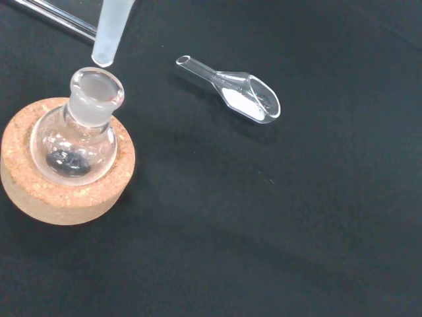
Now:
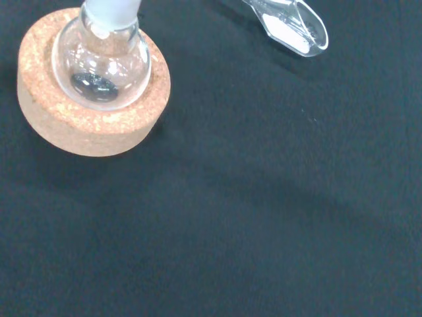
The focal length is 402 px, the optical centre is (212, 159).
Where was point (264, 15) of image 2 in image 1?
[223, 89]
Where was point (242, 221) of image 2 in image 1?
[202, 277]
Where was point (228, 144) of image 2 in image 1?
[190, 207]
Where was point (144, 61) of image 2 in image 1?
[111, 142]
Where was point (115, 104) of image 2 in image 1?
[86, 179]
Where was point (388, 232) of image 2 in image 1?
[339, 281]
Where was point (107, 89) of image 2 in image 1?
[78, 167]
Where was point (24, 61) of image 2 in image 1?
[5, 148]
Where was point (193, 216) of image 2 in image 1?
[156, 275]
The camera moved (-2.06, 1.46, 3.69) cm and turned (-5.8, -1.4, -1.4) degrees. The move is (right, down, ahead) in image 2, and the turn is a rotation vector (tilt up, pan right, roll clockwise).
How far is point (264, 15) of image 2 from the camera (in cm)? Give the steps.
Match in image 1: (223, 89)
Lens distortion: small
Corrected for the turn = (223, 89) rotated by (5.8, 1.4, 1.4) degrees = (235, 46)
Shift in y = 46 - 15 = 31 px
Pixels from centre = 46 - 159 = -113 px
Depth = (focal length × move down - pixels from centre × move ahead) / shift = (402 × 1.46 - (-113) × 3.69) / 31 = (586.92 - (-416.97)) / 31 = 1003.89 / 31 = 32.4 cm
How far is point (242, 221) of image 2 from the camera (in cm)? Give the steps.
Match in image 1: (202, 277)
Lens distortion: small
Corrected for the turn = (202, 277) rotated by (5.8, 1.4, 1.4) degrees = (210, 234)
Shift in x = 210 - 242 = -32 px
Pixels from centre = 210 - 212 = -2 px
Depth = (focal length × move right - pixels from centre × move ahead) / shift = (402 × (-2.06) - (-2) × 3.69) / (-32) = (-828.12 - (-7.38)) / (-32) = -820.74 / (-32) = 25.6 cm
